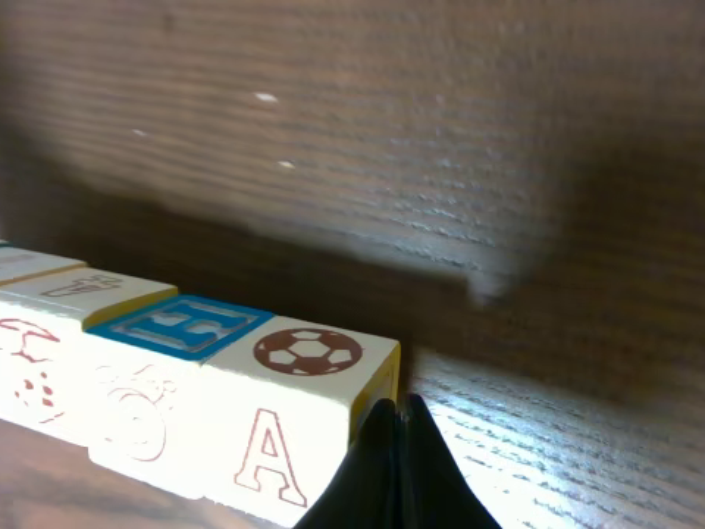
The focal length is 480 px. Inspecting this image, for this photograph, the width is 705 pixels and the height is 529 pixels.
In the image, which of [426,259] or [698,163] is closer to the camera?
[698,163]

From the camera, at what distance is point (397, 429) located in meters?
0.077

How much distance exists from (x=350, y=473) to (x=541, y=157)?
0.072 m

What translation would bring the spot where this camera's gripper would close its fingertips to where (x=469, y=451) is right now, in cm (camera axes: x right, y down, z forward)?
(2.1, 1.0, 1.7)

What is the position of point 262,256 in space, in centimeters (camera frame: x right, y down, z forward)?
(-2.4, -0.2, 12.8)

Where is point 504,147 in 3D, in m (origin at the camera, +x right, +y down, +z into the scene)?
(0.032, -0.025, 0.099)

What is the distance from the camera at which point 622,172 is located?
0.297ft

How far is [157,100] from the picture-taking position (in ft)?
0.447

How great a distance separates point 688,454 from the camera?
9.2 centimetres

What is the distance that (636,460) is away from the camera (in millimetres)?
96

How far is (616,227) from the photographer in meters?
0.092

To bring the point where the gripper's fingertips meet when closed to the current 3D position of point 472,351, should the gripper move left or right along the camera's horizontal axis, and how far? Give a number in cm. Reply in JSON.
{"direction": "right", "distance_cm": 2.1}

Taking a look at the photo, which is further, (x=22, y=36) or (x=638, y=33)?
(x=22, y=36)

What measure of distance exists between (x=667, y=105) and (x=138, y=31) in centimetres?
13.4

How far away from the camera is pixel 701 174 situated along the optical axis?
85 mm

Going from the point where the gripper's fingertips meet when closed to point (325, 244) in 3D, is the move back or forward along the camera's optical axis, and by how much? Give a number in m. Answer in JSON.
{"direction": "forward", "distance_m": 0.025}

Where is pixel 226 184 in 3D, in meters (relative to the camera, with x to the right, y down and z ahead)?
(-0.033, -0.021, 0.130)

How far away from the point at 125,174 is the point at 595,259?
0.130 m

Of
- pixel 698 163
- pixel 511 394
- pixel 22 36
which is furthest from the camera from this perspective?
pixel 22 36

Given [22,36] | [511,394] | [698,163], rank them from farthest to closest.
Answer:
[22,36]
[511,394]
[698,163]

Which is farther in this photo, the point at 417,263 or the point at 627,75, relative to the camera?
the point at 417,263

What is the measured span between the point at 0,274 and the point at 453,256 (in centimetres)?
11.1

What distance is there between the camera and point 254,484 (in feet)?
0.301

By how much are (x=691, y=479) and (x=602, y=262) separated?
1.89 inches

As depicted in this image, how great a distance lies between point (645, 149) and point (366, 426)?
0.243 ft

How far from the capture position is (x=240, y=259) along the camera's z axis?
13.1 centimetres

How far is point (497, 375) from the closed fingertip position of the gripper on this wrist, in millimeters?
30
